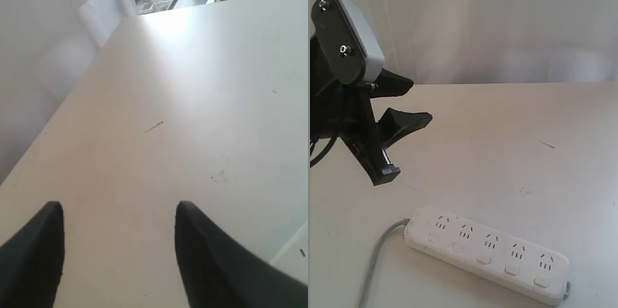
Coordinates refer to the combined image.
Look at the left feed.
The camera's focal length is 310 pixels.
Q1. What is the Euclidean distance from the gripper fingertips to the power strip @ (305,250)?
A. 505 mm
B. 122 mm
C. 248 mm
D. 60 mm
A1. C

